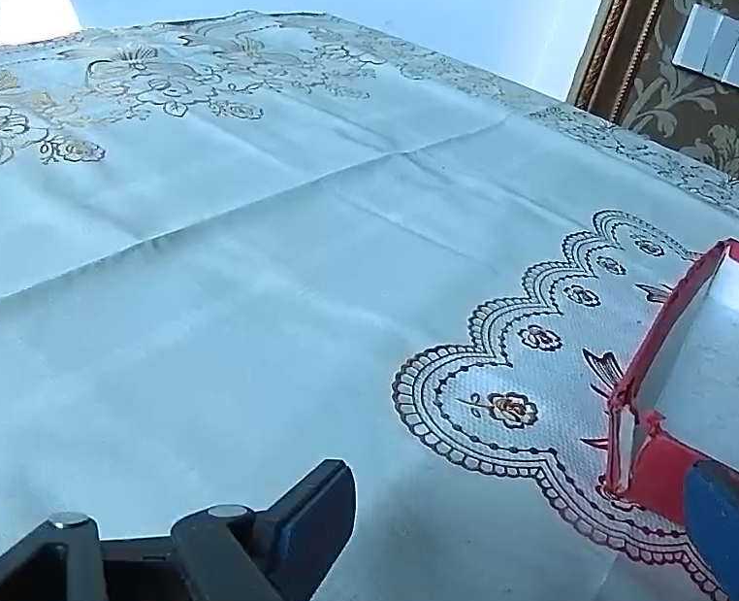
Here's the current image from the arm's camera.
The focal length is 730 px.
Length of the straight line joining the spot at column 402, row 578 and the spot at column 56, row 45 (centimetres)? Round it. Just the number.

45

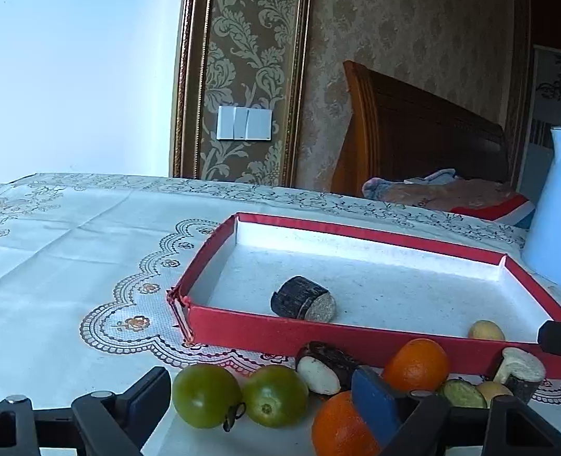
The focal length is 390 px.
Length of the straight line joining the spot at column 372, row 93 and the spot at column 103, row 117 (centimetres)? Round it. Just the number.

90

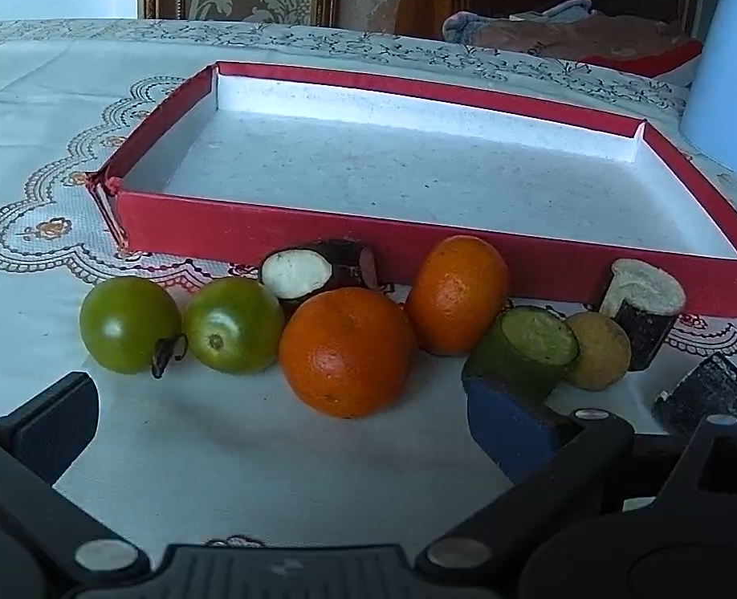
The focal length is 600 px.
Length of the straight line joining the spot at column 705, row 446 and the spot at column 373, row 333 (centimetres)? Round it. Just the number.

11

